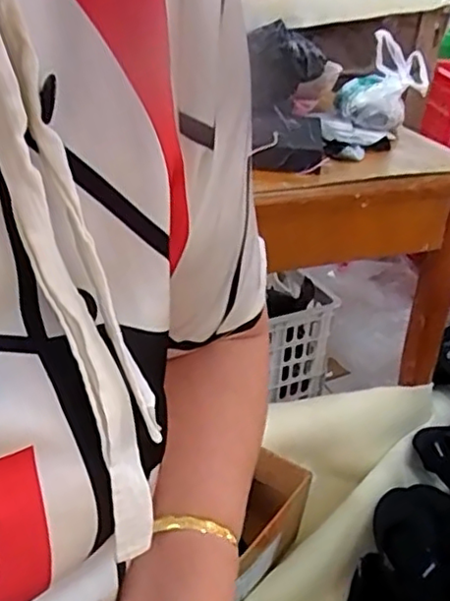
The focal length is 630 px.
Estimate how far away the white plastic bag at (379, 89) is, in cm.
97.8
